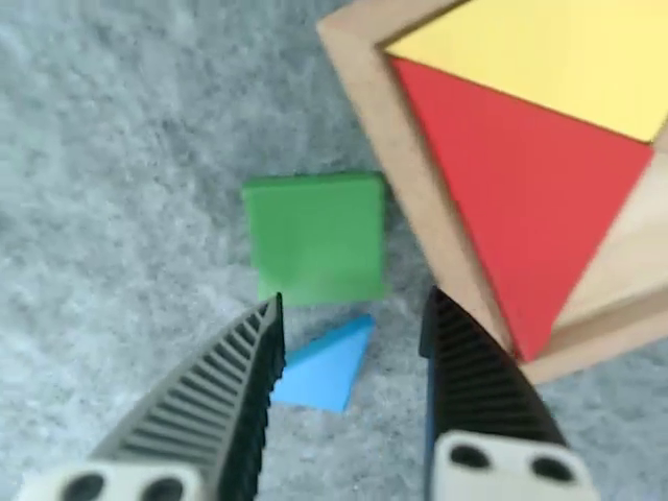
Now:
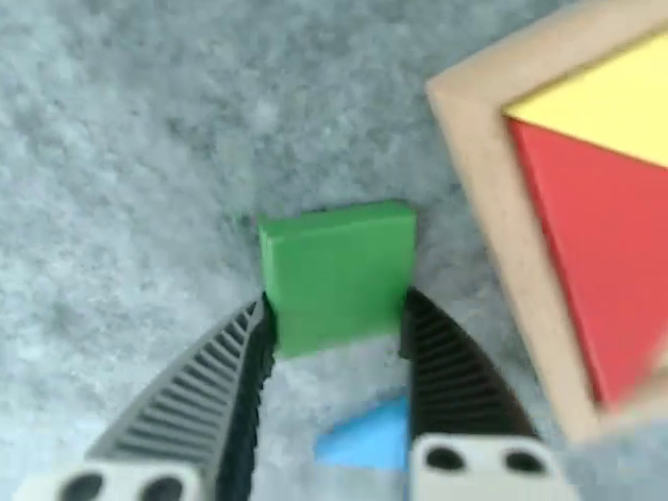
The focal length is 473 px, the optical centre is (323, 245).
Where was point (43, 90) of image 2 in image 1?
out of view
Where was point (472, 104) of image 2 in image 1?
[355, 39]
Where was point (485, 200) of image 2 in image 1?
[376, 132]
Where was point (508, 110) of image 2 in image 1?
[386, 45]
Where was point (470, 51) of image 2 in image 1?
out of view
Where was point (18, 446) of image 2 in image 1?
out of view
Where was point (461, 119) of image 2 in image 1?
[347, 53]
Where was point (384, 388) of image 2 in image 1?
[305, 331]
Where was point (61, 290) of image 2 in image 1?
out of view
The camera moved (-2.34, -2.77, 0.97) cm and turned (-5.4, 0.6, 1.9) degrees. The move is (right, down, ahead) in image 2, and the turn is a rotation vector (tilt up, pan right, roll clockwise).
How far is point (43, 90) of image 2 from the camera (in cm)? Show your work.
Same point in image 1: out of view, so can't triangulate
Depth by eye ≈ 9.0 cm
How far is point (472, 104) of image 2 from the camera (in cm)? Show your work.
Same point in image 1: (355, 39)
Lens distortion: small
With the camera's turn undone = (355, 39) rotated by (5.4, -0.6, -1.9) degrees = (344, -17)
Disparity in x = 344 - 472 = -128 px
Pixels from centre = 344 - 323 = 21 px
Depth = (focal length · move right - pixels from centre · move ahead) / disparity = (473 · (-2.34) - 21 · 0.97) / (-128) = (-1106.82 - 20.37) / (-128) = -1127.19 / (-128) = 8.8 cm
